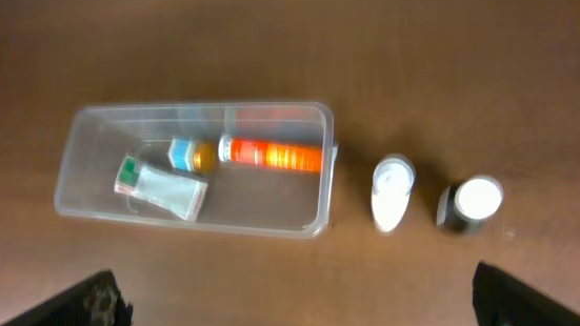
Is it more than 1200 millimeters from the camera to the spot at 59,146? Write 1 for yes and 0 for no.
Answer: 0
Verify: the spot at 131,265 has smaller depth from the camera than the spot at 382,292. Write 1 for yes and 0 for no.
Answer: 0
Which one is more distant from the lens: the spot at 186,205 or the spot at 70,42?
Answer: I'd go with the spot at 70,42.
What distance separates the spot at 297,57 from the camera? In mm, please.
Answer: It's 469 millimeters away.
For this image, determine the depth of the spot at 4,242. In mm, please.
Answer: Approximately 516 millimeters.
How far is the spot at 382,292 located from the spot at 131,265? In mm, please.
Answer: It comes to 324 millimeters.
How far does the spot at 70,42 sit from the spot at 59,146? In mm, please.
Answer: Close to 198 millimeters.
